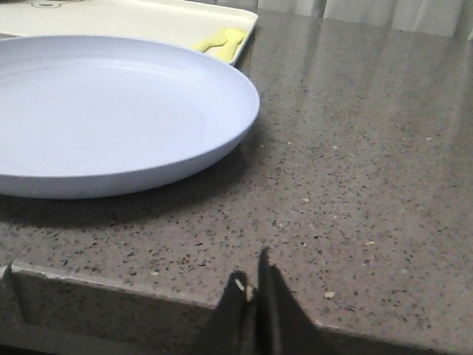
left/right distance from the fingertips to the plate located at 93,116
That's 11.5 cm to the left.

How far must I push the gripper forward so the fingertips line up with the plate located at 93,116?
19.6 cm forward.

